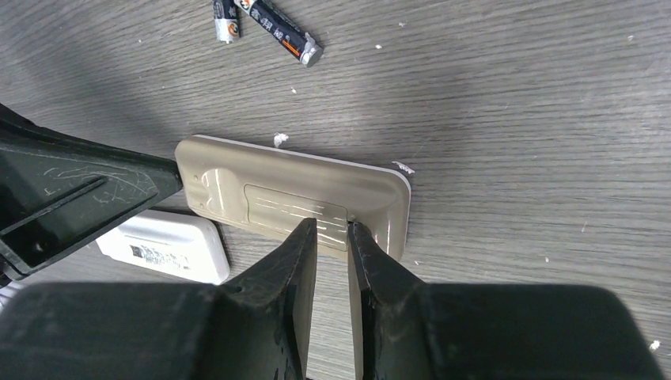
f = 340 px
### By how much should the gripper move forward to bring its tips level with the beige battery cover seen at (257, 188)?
2.6 centimeters

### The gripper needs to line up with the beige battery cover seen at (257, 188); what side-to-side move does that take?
left: 3.6 centimeters

